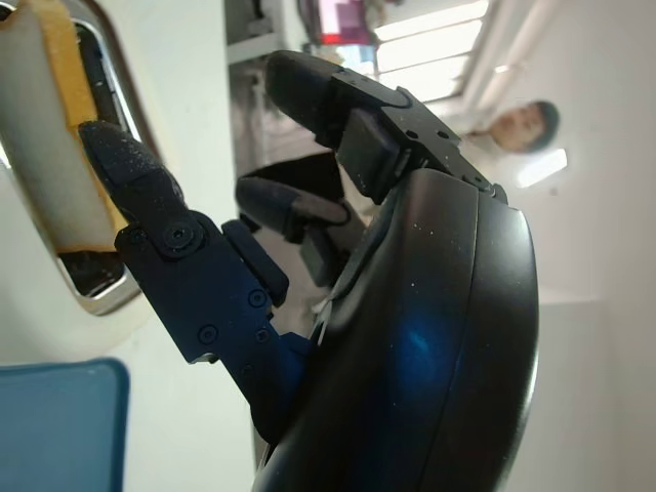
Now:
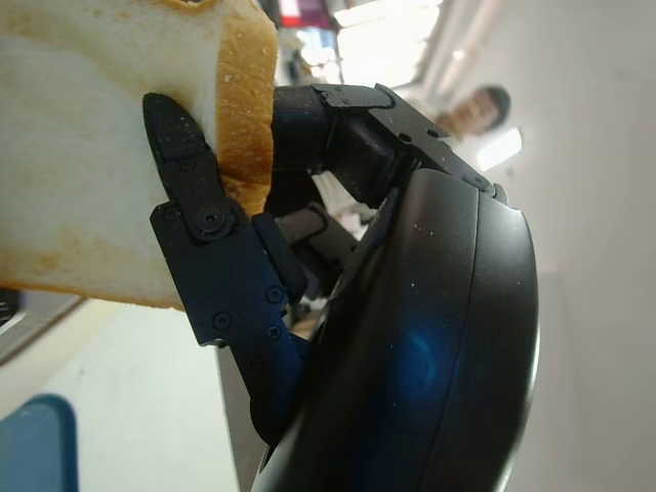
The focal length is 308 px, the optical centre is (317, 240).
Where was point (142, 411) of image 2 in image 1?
[182, 385]
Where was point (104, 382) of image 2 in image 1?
[153, 355]
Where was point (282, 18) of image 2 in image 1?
[323, 36]
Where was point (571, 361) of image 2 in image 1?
[611, 393]
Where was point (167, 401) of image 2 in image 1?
[203, 380]
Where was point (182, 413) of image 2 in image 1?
[215, 393]
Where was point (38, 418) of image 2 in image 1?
[100, 378]
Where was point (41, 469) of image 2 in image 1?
[99, 421]
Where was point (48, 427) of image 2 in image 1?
[108, 386]
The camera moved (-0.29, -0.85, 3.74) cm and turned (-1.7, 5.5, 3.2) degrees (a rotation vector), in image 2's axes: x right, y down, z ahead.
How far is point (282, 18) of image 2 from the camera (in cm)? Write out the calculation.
Same point in image 1: (323, 36)
Lens distortion: small
Without the rotation = (323, 36) rotated by (1.7, -5.5, -3.2) degrees = (281, 22)
Shift in y = 22 - 18 = 4 px, too small to triangulate
Depth ≈ 167.4 cm
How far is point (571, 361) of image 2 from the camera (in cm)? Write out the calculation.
Same point in image 1: (611, 393)
Lens distortion: too large to triangulate
Depth ≈ 261.9 cm
